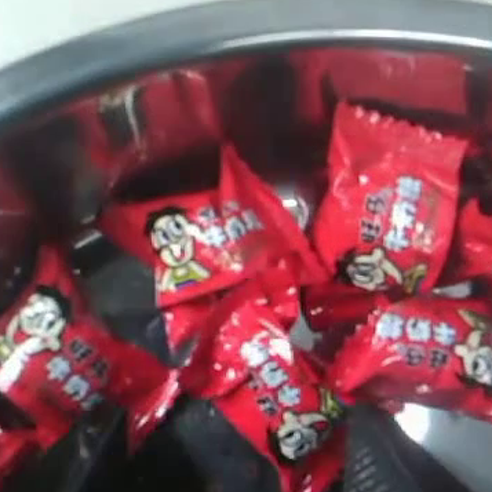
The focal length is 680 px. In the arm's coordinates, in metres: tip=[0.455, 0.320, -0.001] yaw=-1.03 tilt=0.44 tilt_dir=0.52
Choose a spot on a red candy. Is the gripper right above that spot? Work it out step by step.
Red candy: at (433, 352)
Spot straight below the gripper: (238, 442)
Offset right in the picture: about 0.033 m
Offset up in the picture: about 0.018 m
Picture right, in the arm's axes = (cos(yaw), sin(yaw)) = (cos(-1.03), sin(-1.03)) = (0.515, -0.857)
Picture up, in the arm's axes = (-sin(yaw), cos(yaw)) = (0.857, 0.515)
Move = offset right * picture right + offset up * picture up = 0.033 * (0.515, -0.857) + 0.018 * (0.857, 0.515) = (0.032, -0.019) m
Goal = tip + move = (0.455, 0.320) + (0.032, -0.019) = (0.487, 0.301) m
Length of the move = sqrt(0.032^2 + (-0.019)^2) = 0.037 m
Lined up (within 0.02 m)? 0.037 >= 0.02, so no
